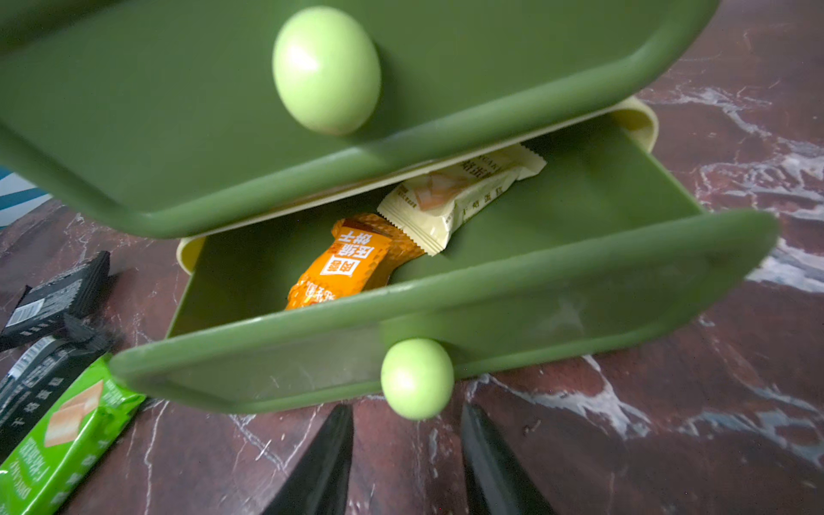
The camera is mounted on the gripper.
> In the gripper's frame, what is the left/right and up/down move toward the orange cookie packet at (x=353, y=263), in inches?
1.0 inches to the left / 0.8 inches up
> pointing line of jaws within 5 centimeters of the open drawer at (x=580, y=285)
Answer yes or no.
no
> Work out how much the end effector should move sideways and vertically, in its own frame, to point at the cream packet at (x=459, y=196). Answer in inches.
1.1 inches to the right / 1.8 inches up
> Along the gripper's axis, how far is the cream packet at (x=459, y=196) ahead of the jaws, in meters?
0.086 meters
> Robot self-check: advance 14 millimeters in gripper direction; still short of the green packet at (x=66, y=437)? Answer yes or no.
yes
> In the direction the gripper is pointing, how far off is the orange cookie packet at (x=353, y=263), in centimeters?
6.3 centimeters
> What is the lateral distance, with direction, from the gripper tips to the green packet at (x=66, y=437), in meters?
0.173 meters to the left
